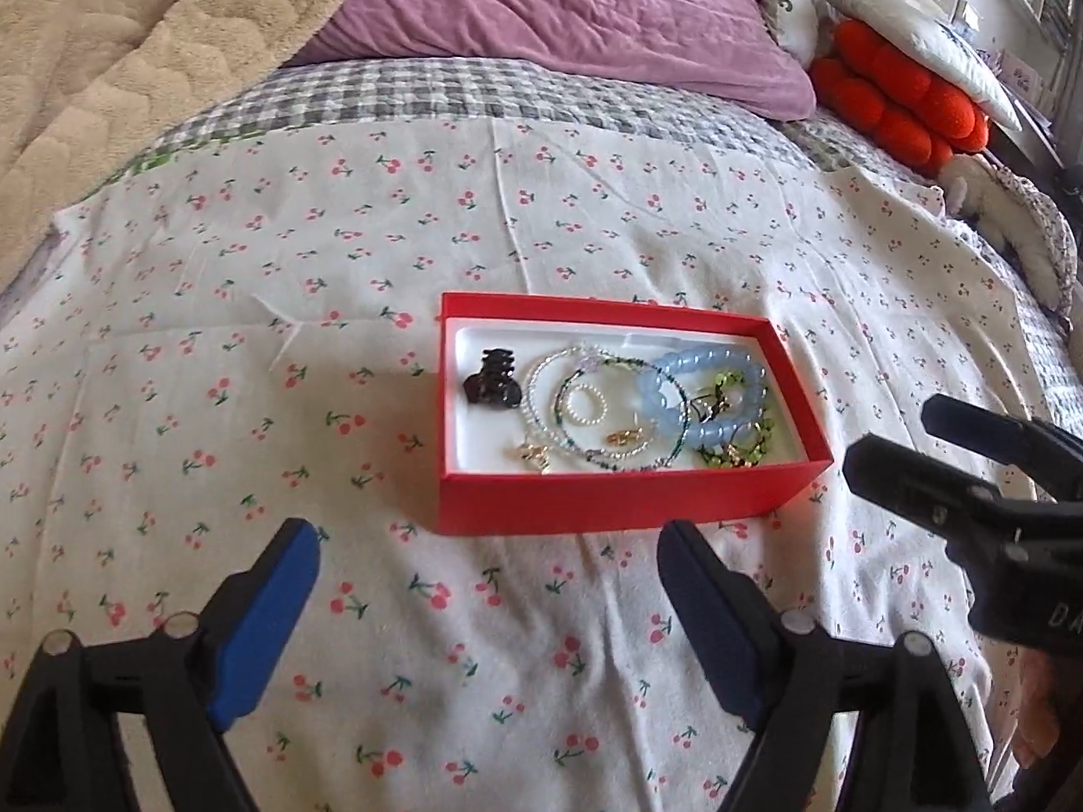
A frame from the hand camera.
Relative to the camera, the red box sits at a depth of 7 in.
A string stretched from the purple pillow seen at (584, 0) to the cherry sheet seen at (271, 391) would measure 24 in.
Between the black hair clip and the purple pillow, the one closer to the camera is the black hair clip.
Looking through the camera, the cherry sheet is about 9 in away.
